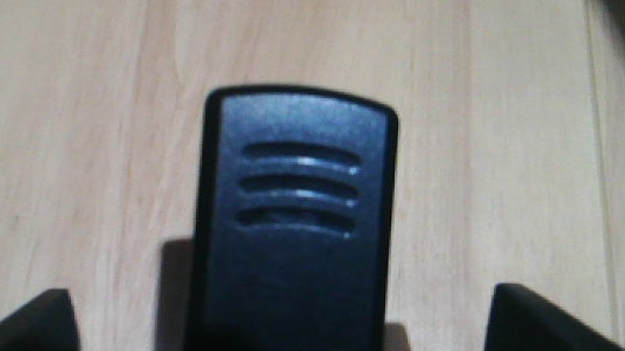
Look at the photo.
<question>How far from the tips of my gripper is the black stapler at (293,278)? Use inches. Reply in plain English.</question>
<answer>Close to 1.5 inches.</answer>
